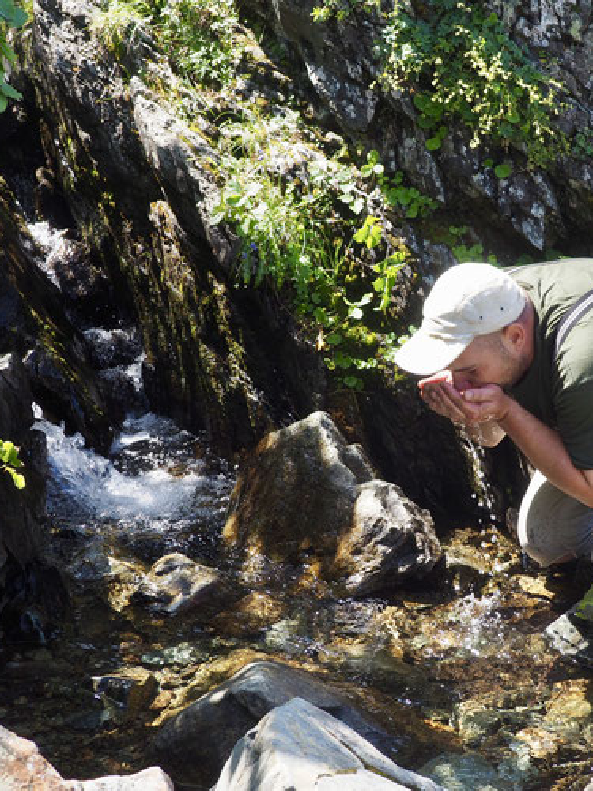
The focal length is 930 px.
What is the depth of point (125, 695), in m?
4.379
